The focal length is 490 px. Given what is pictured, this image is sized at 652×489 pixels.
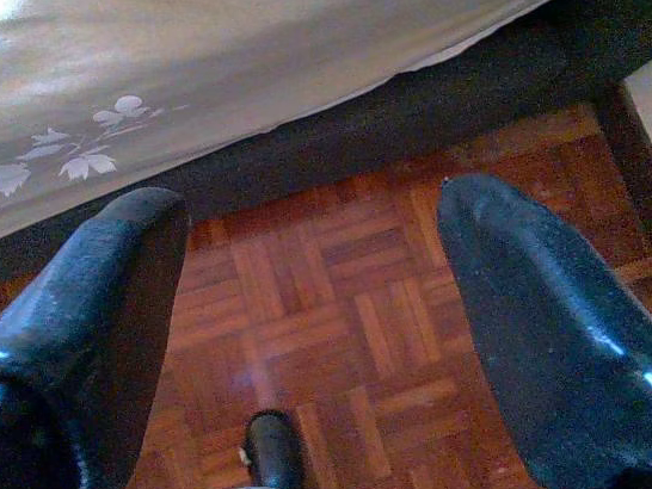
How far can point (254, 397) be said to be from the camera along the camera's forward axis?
27.02 inches

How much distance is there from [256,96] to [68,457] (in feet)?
1.28

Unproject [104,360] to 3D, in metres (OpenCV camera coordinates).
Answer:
(-0.028, 0.015, 0.060)

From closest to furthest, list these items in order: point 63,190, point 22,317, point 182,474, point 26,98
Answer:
1. point 22,317
2. point 26,98
3. point 63,190
4. point 182,474

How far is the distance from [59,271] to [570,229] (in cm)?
7.3

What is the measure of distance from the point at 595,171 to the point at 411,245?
1.053 feet

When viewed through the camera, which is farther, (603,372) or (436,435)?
(436,435)

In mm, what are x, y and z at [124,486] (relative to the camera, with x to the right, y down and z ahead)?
(-30, 37, 71)

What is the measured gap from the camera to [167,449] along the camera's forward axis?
2.200ft

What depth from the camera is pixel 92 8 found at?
305mm

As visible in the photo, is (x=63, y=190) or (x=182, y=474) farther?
(x=182, y=474)

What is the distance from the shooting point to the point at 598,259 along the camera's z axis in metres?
0.07

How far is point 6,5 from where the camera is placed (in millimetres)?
296

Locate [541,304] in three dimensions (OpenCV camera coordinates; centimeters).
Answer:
(3.0, 0.8, 6.6)

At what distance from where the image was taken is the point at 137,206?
0.08m

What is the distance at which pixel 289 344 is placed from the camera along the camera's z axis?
27.49 inches

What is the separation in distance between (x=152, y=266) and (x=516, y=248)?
0.184 feet

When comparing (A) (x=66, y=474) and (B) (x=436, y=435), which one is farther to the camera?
(B) (x=436, y=435)

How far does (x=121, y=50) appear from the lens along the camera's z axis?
0.32 meters

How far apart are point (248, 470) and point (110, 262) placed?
0.67 m

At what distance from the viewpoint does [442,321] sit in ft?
2.31

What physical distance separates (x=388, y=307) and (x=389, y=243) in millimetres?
94

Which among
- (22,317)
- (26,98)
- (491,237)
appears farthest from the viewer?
(26,98)
